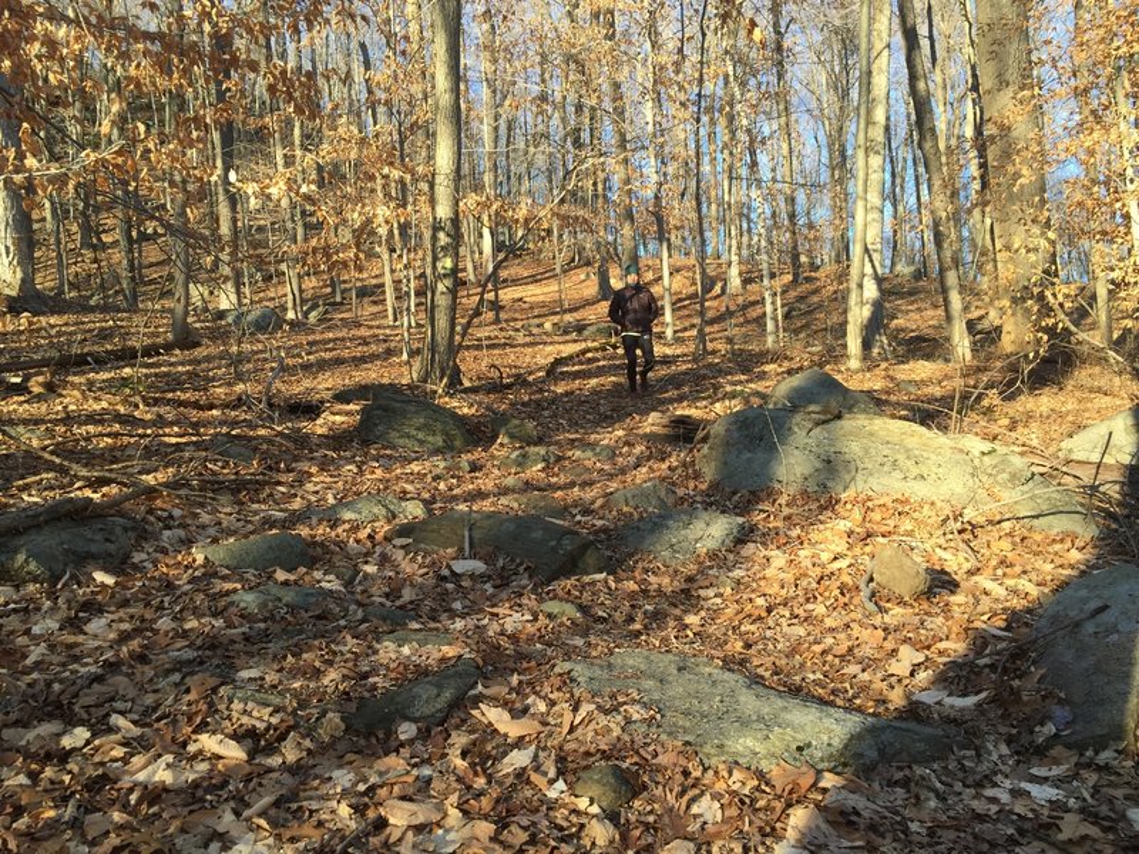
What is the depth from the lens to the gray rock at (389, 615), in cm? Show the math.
Edge pixels: (363, 608), (414, 620)
Physical size parallel to the image plane ≈ 36.8 cm
Size in pixels = √((414 - 363)² + (620 - 608)²) = 52 px
Focal length ≈ 760 px
Depth = focal length × physical size / size in pixels = 760 × 36.8 / 52 = 537.8 cm
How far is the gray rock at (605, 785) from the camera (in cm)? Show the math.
Edge pixels: (572, 788), (637, 789)
Physical size parallel to the image plane ≈ 29.9 cm
Size in pixels = √((637 - 572)² + (789 - 788)²) = 65 px
Depth = focal length × physical size / size in pixels = 760 × 29.9 / 65 = 349.6 cm
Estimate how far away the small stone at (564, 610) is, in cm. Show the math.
Edge pixels: (539, 608), (583, 615)
Physical size parallel to the image plane ≈ 33.2 cm
Size in pixels = √((583 - 539)² + (615 - 608)²) = 45 px
Depth = focal length × physical size / size in pixels = 760 × 33.2 / 45 = 560.7 cm
